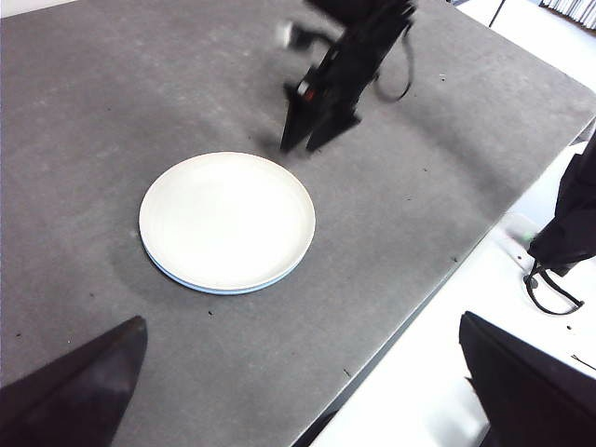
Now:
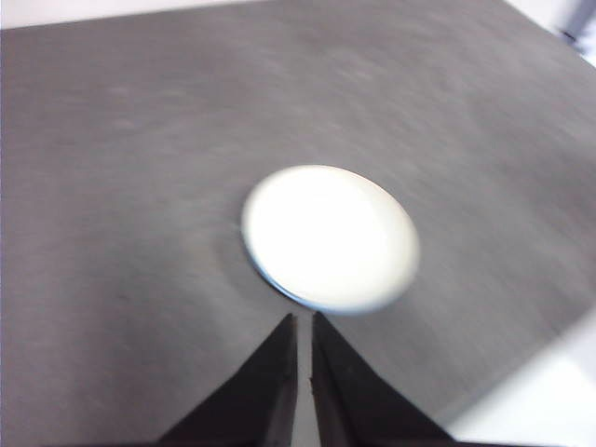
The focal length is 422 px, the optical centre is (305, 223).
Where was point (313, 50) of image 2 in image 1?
[187, 34]
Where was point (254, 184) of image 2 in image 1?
[148, 186]
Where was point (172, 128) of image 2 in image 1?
[43, 141]
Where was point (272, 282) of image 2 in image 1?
[180, 281]
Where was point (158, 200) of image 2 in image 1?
[40, 222]
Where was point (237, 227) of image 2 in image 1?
[135, 233]
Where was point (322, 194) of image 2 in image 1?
[219, 181]
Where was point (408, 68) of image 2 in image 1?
[289, 39]
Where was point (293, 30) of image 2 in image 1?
[163, 16]
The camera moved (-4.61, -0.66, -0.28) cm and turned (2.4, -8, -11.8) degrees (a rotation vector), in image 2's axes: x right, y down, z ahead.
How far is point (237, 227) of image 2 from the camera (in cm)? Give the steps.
Match in image 1: (135, 233)
Lens distortion: small
Corrected for the turn = (135, 233) rotated by (-2.4, 8, 11.8) degrees = (200, 222)
Shift in x = 200 - 237 = -37 px
Pixels from centre = 200 - 305 = -105 px
Depth = (focal length · move right - pixels from centre · move ahead) / shift = (422 · (-4.61) - (-105) · (-0.28)) / (-37) = (-1945.42 - 29.4) / (-37) = -1974.82 / (-37) = 53.4 cm
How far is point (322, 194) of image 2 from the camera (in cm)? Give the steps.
Match in image 1: (219, 181)
Lens distortion: small
Corrected for the turn = (219, 181) rotated by (-2.4, 8, 11.8) degrees = (287, 189)
Shift in x = 287 - 322 = -35 px
Pixels from centre = 287 - 305 = -18 px
Depth = (focal length · move right - pixels from centre · move ahead) / shift = (422 · (-4.61) - (-18) · (-0.28)) / (-35) = (-1945.42 - 5.04) / (-35) = -1950.46 / (-35) = 55.7 cm
